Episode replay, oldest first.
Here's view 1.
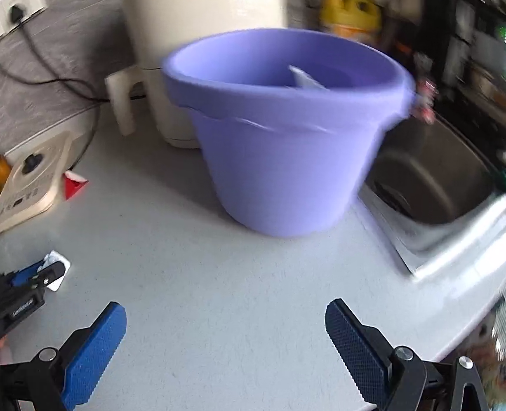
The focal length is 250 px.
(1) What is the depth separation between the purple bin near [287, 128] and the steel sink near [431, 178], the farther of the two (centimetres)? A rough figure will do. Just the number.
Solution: 37
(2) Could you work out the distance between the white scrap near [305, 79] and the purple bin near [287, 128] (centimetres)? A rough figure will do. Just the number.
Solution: 9
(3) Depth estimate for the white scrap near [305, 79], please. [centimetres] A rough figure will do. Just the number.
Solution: 18
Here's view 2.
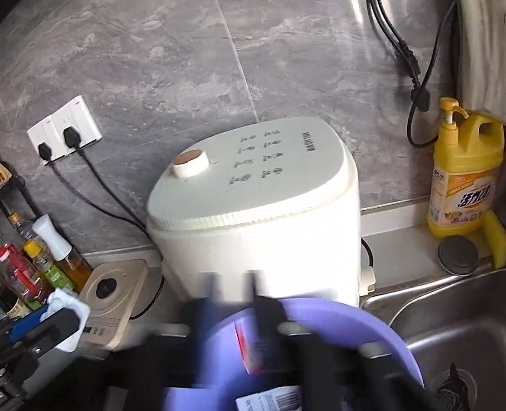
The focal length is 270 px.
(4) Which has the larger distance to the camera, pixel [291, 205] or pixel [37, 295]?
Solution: pixel [37, 295]
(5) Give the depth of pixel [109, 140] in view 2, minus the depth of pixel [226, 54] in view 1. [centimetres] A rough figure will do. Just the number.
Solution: 17
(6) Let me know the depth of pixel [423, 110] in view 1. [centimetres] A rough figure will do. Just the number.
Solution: 37
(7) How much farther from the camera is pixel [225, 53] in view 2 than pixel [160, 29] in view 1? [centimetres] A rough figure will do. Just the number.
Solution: 11
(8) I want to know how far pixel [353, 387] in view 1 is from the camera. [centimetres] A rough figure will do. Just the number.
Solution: 16
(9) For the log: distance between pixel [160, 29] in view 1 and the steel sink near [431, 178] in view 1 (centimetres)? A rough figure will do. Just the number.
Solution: 62
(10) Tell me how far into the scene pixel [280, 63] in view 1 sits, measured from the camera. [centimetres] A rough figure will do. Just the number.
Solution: 26
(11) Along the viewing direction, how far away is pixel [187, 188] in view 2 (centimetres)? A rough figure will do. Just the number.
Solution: 24
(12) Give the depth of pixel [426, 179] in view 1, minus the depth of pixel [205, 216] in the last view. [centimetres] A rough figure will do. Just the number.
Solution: 32
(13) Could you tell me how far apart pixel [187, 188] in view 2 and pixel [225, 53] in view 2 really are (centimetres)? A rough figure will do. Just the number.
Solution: 22
